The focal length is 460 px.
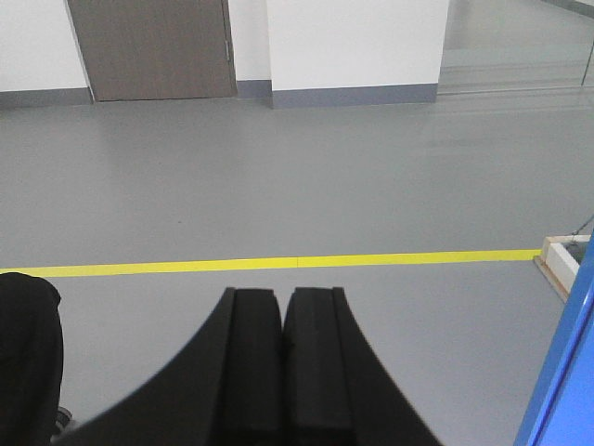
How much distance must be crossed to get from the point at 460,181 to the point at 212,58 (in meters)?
1.685

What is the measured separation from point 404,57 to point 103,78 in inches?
71.99

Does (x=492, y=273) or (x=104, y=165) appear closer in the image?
(x=492, y=273)

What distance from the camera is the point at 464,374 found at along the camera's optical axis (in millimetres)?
1131

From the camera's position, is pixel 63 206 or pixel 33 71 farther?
pixel 33 71

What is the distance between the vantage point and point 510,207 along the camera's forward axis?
1.736 meters

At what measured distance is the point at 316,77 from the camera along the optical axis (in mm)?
2627

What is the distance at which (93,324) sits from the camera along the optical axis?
1.335m

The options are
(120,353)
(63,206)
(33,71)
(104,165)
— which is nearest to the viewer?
(120,353)

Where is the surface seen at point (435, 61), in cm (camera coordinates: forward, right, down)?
(257.4, 84.0, -79.3)

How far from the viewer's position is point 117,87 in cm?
291.5

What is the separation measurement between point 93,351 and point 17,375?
572 mm

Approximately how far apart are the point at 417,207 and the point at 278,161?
697 millimetres

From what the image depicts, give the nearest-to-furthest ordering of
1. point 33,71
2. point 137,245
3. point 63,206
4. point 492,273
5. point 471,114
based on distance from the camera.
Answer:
1. point 492,273
2. point 137,245
3. point 63,206
4. point 471,114
5. point 33,71

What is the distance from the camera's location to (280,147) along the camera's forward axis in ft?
7.482

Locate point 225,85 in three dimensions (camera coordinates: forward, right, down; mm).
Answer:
(2897, -378, -743)

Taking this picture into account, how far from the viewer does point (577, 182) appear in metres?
1.865

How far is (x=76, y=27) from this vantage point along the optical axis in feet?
8.945

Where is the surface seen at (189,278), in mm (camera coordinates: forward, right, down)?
(1486, -311, 243)

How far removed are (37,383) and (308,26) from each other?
87.01 inches

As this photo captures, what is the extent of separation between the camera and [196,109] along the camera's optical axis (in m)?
2.787

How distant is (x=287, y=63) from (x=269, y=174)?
85.3 cm

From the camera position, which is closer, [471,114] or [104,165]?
[104,165]
